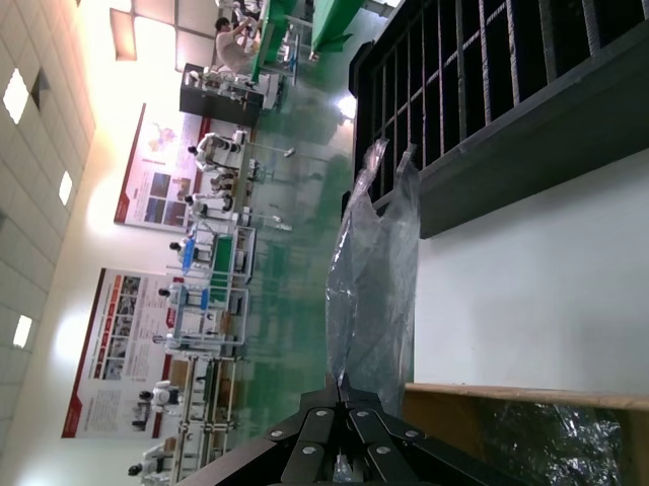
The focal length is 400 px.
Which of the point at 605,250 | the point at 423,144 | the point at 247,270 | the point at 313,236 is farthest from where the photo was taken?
the point at 247,270

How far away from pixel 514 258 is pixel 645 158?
0.590ft

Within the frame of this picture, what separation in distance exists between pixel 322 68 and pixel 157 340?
521.6 cm

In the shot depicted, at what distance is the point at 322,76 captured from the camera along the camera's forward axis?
496.1 centimetres

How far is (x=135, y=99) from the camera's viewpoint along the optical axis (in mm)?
8320

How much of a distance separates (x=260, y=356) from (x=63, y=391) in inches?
146.38

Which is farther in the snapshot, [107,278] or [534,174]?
[107,278]

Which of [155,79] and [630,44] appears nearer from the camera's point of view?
[630,44]

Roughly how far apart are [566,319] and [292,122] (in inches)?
236.57

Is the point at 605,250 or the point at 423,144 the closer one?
the point at 605,250

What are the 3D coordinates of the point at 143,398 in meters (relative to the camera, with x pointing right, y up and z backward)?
(-3.138, -2.771, -6.948)

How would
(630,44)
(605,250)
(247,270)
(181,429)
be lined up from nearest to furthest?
(630,44) → (605,250) → (181,429) → (247,270)

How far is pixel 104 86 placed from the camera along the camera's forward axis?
8019 millimetres

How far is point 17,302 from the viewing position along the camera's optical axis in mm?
5799

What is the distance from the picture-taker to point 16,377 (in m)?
6.101

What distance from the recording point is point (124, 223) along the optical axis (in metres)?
7.626

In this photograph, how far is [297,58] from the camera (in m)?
6.154

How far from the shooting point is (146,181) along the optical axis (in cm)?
799.0

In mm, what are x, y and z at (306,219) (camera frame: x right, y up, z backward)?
(-169, 247, -4484)

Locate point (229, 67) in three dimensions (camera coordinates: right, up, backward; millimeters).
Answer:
(-1372, 2594, -5898)

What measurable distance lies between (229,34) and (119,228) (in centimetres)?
417.0

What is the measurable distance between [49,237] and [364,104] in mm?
7386

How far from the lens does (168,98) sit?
8.581 metres
